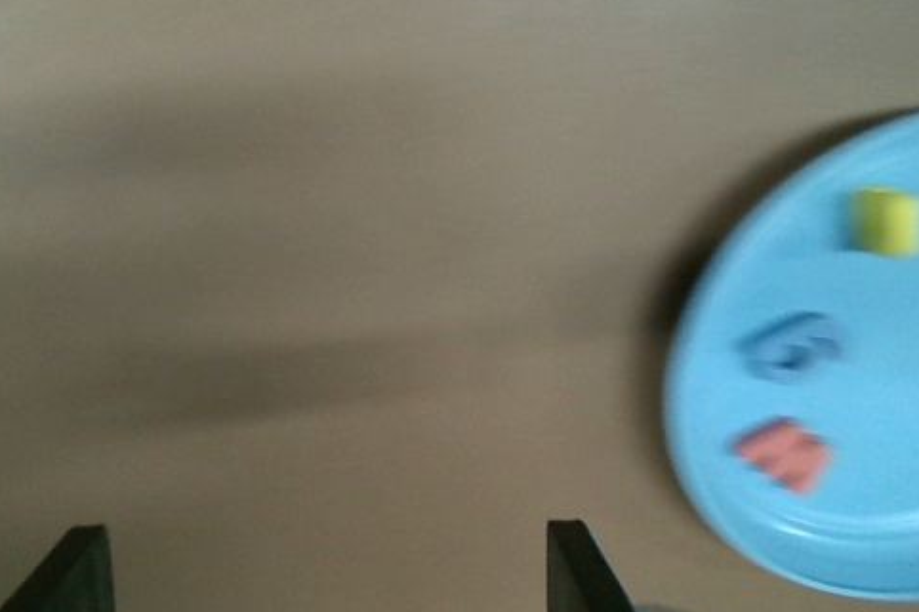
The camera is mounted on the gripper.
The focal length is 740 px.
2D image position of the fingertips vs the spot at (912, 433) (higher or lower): lower
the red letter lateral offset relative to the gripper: right 17cm
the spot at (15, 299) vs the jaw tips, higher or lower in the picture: higher
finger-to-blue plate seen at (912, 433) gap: 26cm
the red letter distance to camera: 29cm
